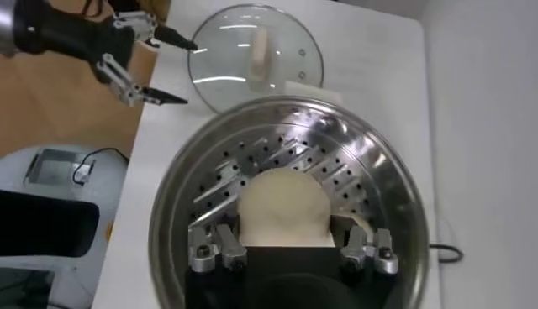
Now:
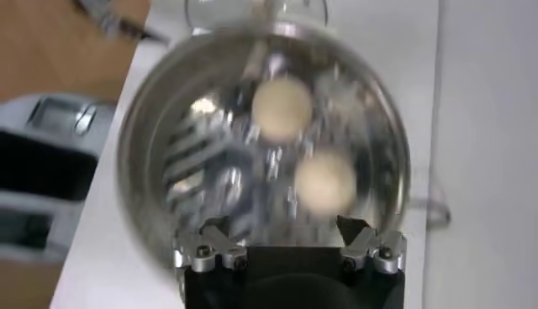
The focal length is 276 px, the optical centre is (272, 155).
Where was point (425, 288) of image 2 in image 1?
out of view
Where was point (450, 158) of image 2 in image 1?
[457, 231]
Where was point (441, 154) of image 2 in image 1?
[448, 225]
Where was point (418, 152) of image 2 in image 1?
hidden
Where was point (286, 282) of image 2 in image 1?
on the gripper
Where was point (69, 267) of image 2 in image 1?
out of view
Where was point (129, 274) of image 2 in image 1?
out of view
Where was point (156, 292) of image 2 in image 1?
out of view
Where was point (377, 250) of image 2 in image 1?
on the gripper
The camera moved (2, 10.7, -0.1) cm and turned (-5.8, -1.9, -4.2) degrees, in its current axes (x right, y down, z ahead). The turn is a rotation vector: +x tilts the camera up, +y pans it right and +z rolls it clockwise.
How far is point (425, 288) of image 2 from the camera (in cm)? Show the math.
In image 1: out of view, so can't triangulate
Depth by eye ≈ 47.4 cm
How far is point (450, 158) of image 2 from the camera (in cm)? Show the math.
In image 1: (457, 231)
Lens distortion: small
Without the rotation = (457, 231) rotated by (5.8, 1.9, 4.2) degrees = (461, 217)
Disparity in y = 217 - 158 = 59 px
Pixels from centre = 217 - 155 = 62 px
Depth = (focal length × move down - pixels from centre × move ahead) / disparity = (276 × 10.7 - 62 × (-0.1)) / 59 = (2953.2 - (-6.2)) / 59 = 2959.4 / 59 = 50.2 cm
